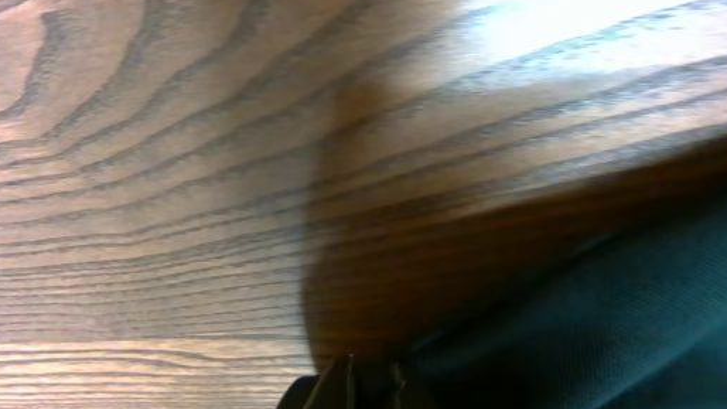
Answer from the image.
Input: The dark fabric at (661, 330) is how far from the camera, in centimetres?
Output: ~13.2 centimetres
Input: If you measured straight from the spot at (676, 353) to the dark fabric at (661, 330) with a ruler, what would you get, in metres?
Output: ~0.018 metres
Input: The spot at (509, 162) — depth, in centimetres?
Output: ~13.0 centimetres
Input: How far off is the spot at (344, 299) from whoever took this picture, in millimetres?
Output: ~164 millimetres
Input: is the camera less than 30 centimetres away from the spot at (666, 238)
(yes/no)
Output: yes
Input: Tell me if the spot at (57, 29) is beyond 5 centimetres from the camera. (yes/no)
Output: yes
